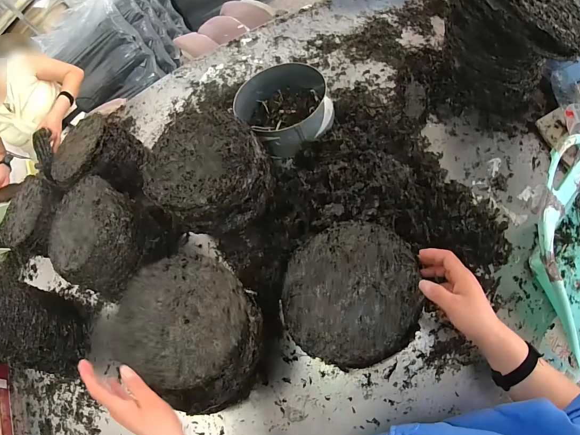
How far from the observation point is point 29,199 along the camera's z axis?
0.642 m

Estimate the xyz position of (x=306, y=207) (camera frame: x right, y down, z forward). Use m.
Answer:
(0.028, -0.016, 0.551)

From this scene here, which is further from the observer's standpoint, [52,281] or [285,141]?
[52,281]

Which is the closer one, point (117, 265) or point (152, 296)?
point (152, 296)

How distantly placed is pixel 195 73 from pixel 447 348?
963 millimetres

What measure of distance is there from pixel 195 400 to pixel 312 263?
257 millimetres

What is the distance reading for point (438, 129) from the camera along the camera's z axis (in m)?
0.598

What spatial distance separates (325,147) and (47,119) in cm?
92.2

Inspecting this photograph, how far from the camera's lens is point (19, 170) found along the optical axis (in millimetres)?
1539

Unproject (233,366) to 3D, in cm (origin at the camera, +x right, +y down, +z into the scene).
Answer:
(-6.8, 19.2, 38.8)

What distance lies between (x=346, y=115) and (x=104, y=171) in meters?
0.545

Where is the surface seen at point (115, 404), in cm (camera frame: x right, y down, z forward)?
(-18.9, 21.0, 28.6)

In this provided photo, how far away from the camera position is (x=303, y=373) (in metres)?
0.480

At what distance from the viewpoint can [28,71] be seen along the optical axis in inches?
32.09

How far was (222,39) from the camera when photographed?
130.2cm

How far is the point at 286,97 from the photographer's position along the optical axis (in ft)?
2.369

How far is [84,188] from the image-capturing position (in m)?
0.548

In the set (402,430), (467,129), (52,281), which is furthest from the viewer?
(52,281)

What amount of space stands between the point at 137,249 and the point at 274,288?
10.44 inches

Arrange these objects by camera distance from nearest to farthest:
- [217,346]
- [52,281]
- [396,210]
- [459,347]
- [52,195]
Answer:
1. [217,346]
2. [459,347]
3. [396,210]
4. [52,195]
5. [52,281]

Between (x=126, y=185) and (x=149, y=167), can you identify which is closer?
(x=149, y=167)

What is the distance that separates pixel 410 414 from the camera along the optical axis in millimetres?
407

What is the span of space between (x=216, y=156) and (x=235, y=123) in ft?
0.227
